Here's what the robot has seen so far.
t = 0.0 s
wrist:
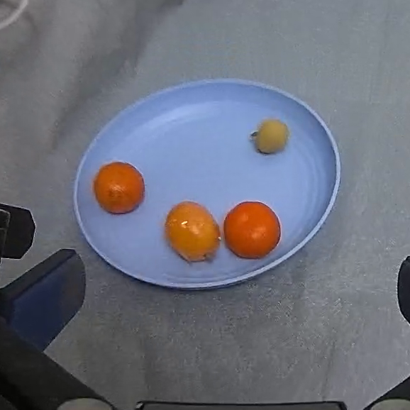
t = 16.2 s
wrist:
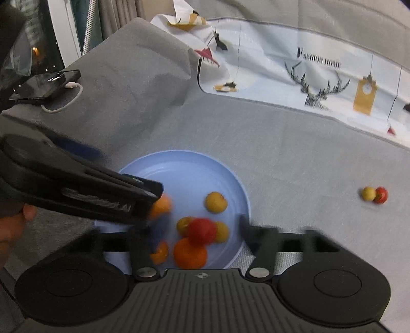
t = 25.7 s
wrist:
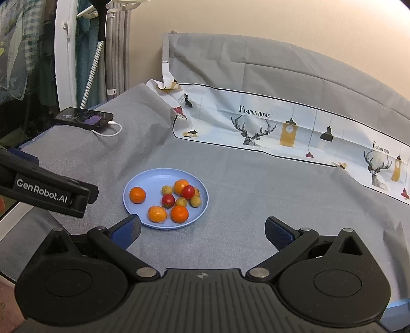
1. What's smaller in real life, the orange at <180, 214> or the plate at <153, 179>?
the orange
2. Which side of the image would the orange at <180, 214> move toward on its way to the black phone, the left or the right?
left
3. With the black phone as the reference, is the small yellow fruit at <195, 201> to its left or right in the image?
right
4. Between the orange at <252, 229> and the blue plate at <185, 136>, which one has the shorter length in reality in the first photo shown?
the orange
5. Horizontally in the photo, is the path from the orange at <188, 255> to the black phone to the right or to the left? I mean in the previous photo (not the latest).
left
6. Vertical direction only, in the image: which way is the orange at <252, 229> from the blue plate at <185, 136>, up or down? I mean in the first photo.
down
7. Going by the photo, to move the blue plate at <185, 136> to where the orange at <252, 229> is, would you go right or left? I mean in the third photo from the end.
right
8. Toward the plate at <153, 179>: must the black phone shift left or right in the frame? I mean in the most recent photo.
right
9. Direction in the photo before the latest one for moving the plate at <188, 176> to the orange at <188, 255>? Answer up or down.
down
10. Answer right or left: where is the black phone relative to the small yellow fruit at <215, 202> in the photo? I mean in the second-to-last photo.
left
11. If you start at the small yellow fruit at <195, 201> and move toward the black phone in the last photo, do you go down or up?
up
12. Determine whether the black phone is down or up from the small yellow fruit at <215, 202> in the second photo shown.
up
